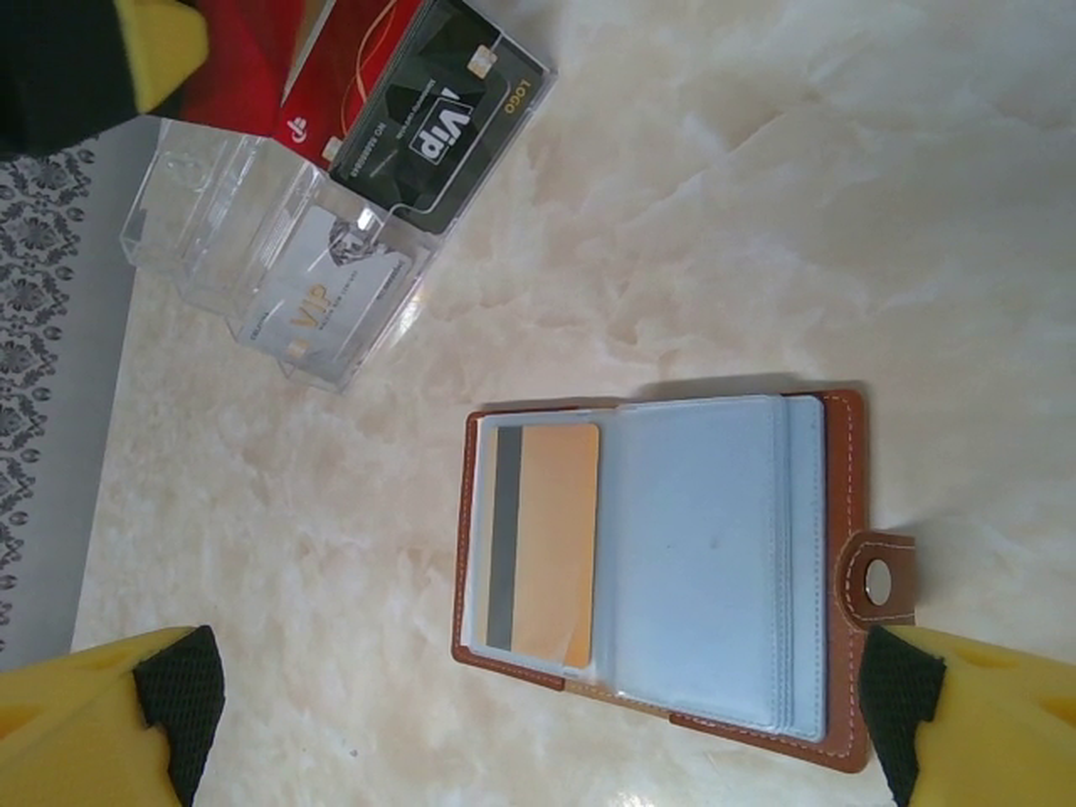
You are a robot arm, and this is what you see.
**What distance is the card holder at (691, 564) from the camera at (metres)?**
0.205

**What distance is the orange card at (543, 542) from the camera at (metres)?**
0.245

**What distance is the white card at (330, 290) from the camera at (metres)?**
0.332

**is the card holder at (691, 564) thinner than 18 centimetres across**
yes

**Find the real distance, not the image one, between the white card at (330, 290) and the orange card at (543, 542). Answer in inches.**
6.9

